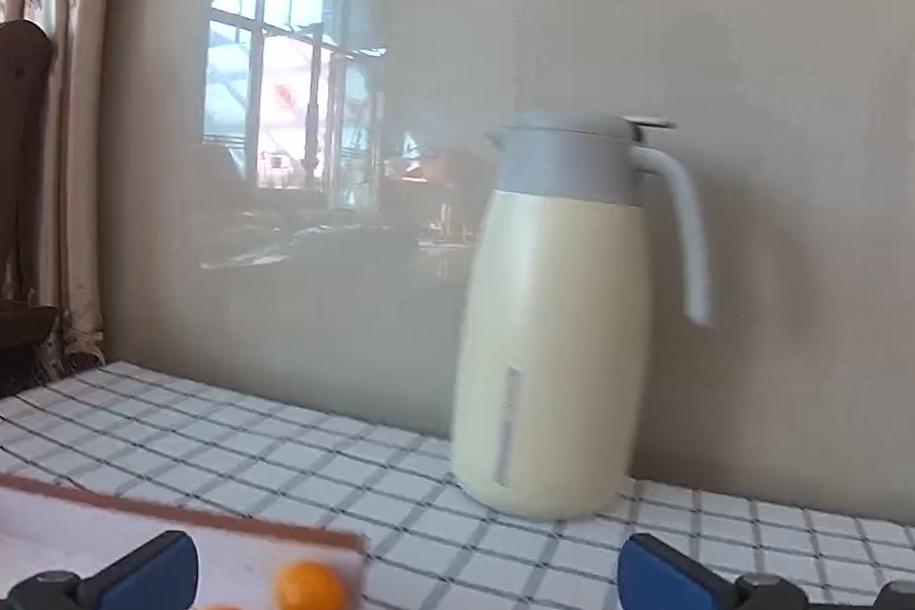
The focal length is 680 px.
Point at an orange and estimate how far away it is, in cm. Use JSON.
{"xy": [313, 596], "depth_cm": 32.0}
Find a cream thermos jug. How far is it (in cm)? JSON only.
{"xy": [560, 297], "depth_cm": 42.0}
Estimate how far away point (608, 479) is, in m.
0.46
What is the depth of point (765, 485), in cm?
51.9
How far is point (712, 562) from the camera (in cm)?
40.7
